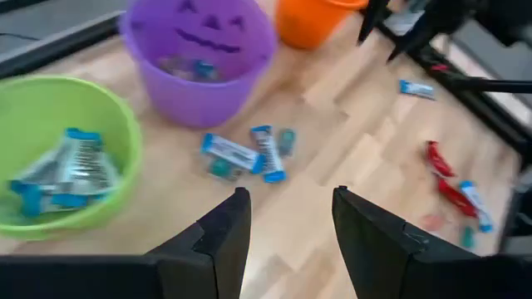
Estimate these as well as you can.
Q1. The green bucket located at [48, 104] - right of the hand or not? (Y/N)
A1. N.

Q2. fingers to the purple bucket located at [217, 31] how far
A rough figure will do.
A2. Distance is 38 centimeters.

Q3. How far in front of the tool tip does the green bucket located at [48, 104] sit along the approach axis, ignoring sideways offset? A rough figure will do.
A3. That'd be 18 centimeters.

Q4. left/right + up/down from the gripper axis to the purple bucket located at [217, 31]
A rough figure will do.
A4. The gripper should go 9 centimeters to the left and 9 centimeters up.

